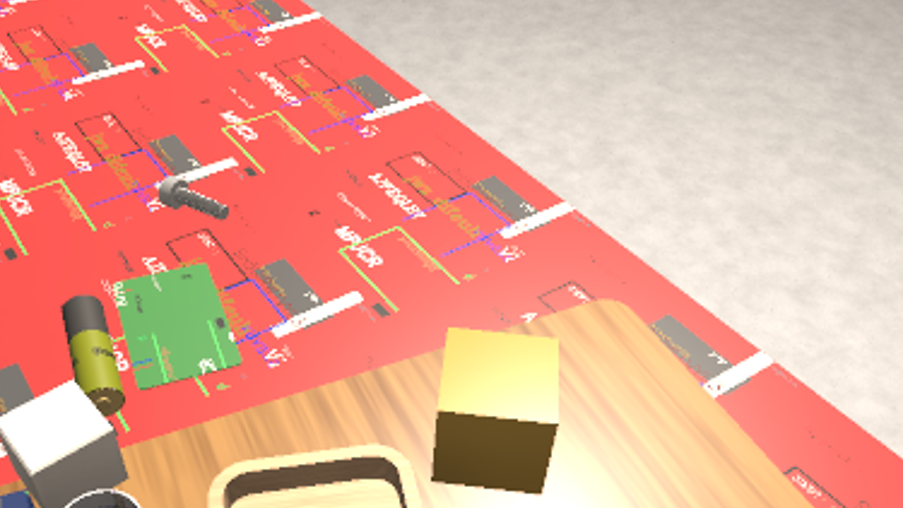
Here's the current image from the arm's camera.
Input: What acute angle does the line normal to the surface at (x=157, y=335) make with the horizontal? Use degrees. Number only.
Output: 90
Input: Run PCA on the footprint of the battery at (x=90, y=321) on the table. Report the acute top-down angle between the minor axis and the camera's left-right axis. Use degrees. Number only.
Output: 27
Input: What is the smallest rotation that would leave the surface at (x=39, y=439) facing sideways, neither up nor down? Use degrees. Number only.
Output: 90
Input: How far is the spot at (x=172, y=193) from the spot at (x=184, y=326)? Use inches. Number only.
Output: 4
